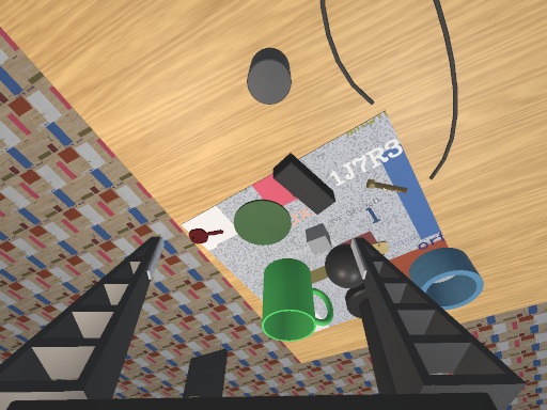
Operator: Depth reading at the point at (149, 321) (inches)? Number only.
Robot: 71.9
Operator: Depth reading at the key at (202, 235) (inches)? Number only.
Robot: 19.8
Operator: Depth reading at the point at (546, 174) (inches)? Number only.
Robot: 17.3
